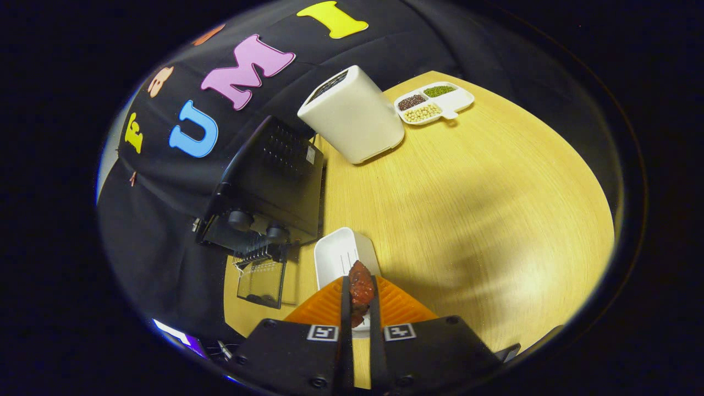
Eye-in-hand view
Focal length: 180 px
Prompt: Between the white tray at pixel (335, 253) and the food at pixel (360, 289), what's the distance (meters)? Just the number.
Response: 0.143

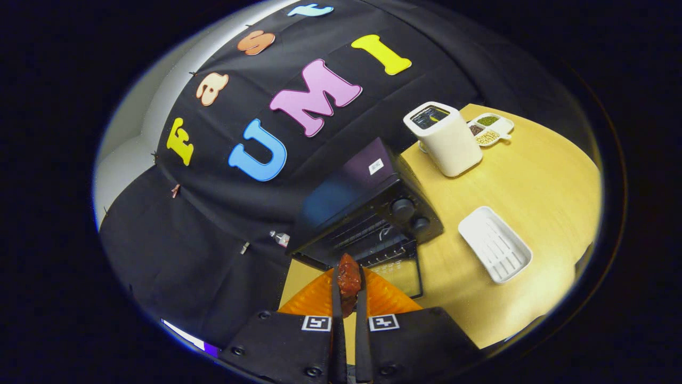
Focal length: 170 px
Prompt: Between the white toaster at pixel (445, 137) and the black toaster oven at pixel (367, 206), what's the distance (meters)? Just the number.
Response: 0.248

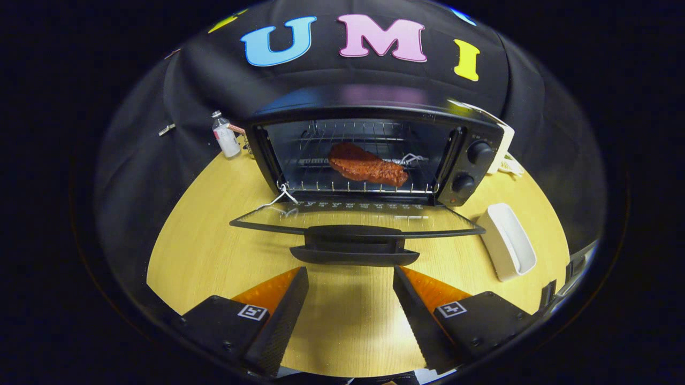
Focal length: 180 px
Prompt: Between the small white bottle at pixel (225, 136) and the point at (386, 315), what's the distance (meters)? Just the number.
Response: 0.616

